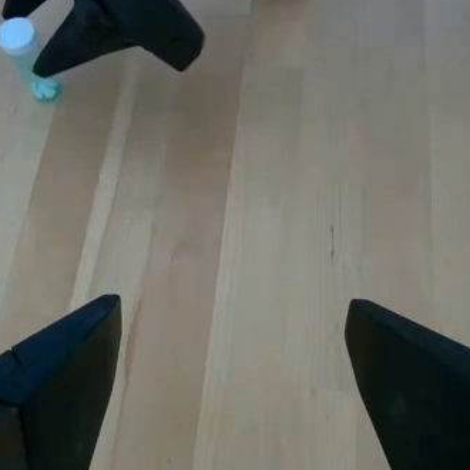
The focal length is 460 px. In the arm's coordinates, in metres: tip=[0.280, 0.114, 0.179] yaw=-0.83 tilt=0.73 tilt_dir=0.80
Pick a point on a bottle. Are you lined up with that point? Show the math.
Bottle: at (22, 53)
Where the gripper would land if lowered vertically: (228, 385)
Error right in the image ~ -0.133 m
Error up in the image ~ 0.211 m
Image right, in the arm's axes = (cos(yaw), sin(yaw)) = (cos(-0.83), sin(-0.83)) = (0.675, -0.738)
Image up, in the arm's axes = (-sin(yaw), cos(yaw)) = (0.738, 0.675)
Move = error right * image right + error up * image up = -0.133 * (0.675, -0.738) + 0.211 * (0.738, 0.675) = (0.066, 0.241) m
Goal = tip + move = (0.280, 0.114) + (0.066, 0.241) = (0.346, 0.355) m
Distance to move = sqrt(0.066**2 + 0.241**2) = 0.250 m
Lined up (within 0.02 m)? 0.250 >= 0.02, so no
